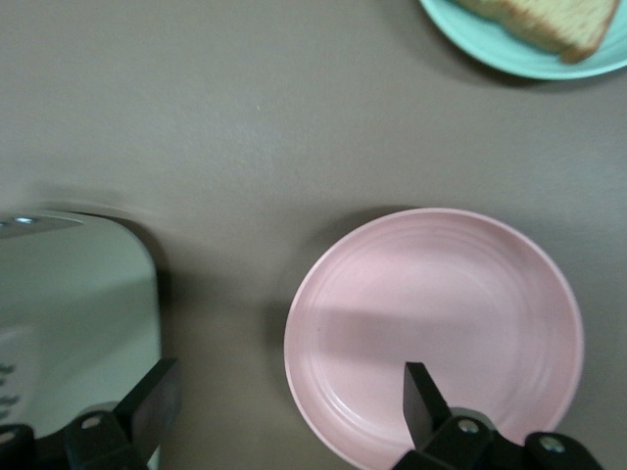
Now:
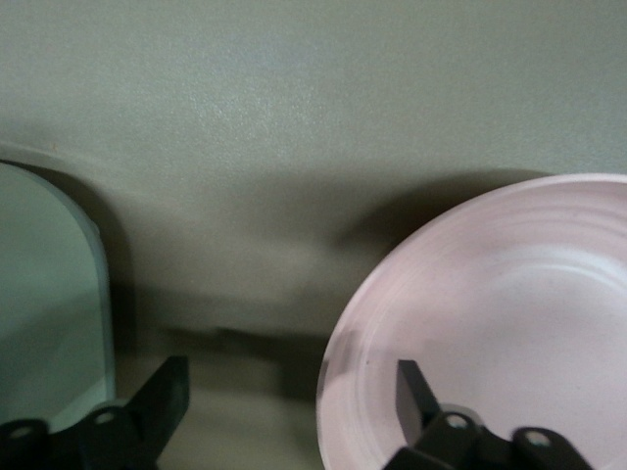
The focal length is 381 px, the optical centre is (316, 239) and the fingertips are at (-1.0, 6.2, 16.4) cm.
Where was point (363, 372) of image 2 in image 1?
[316, 337]
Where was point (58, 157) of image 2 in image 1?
[124, 210]
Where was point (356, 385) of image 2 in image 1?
[311, 342]
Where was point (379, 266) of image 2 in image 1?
[315, 266]
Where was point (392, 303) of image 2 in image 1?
[329, 289]
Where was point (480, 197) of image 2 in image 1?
[375, 220]
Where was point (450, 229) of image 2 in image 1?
[358, 241]
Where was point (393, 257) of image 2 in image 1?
[324, 259]
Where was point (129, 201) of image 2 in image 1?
[168, 235]
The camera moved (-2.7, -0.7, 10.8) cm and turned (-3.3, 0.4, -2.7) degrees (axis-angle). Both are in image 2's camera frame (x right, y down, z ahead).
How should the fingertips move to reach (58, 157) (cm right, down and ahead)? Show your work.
Match in image 1: (124, 210)
Lens distortion: small
With the camera's turn undone = (124, 210) rotated by (3.3, -0.4, 2.7) degrees = (121, 178)
Shift in x = 121 - 58 = 63 px
Pixels from centre = 121 - 316 = -195 px
Depth = (focal length * move right - pixels from centre * move ahead) / shift = (381 * (-2.7) - (-195) * 10.8) / 63 = (-1028.7 - (-2106)) / 63 = 1077.3 / 63 = 17.1 cm
Right of the camera = (x - centre x) * depth / focal length = (58 - 316) * 17.1 / 381 = -11.6 cm
Down from the camera = (y - centre y) * depth / focal length = (157 - 239) * 17.1 / 381 = -3.7 cm
Offset = (right, down, depth) - fingertips = (-11.6, -3.7, 17.1) - (-1.0, 6.2, 16.4) = (-10.6, -9.9, 0.7) cm
Would closing now pinch that exact spot? no
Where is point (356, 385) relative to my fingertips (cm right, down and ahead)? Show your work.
Match in image 1: (311, 342)
Lens distortion: small
With the camera's turn undone = (311, 342) rotated by (3.3, -0.4, 2.7) degrees = (304, 318)
Shift in y = 318 - 385 = -67 px
Pixels from centre = 318 - 239 = 79 px
Depth = (focal length * move down - pixels from centre * move ahead) / shift = (381 * (-0.7) - 79 * 10.8) / (-67) = (-266.7 - 853.2) / (-67) = -1119.9 / (-67) = 16.7 cm
Right of the camera = (x - centre x) * depth / focal length = (356 - 316) * 16.7 / 381 = 1.8 cm
Down from the camera = (y - centre y) * depth / focal length = (385 - 239) * 16.7 / 381 = 6.4 cm
Offset = (right, down, depth) - fingertips = (1.8, 6.4, 16.7) - (-1.0, 6.2, 16.4) = (2.8, 0.2, 0.3) cm
Would closing now pinch that exact spot? maybe
